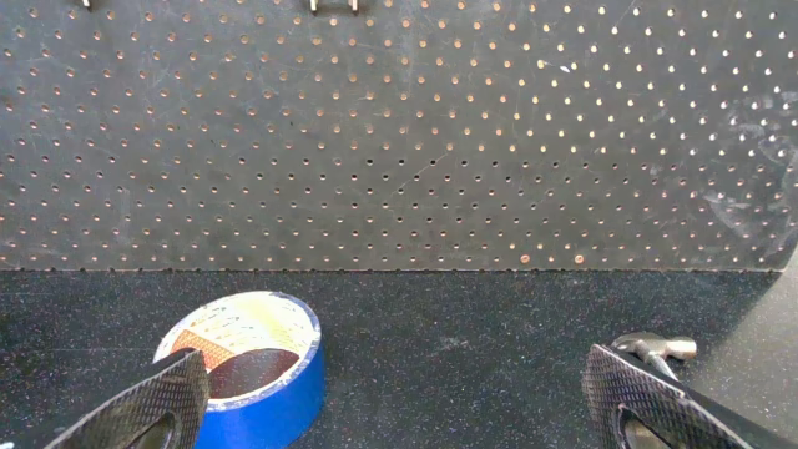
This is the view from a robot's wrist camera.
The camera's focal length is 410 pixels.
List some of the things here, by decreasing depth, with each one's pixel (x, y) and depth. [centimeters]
1. black pegboard: [139, 134]; 31.9 cm
2. metal hammer: [651, 348]; 28.4 cm
3. blue tape roll: [276, 414]; 21.6 cm

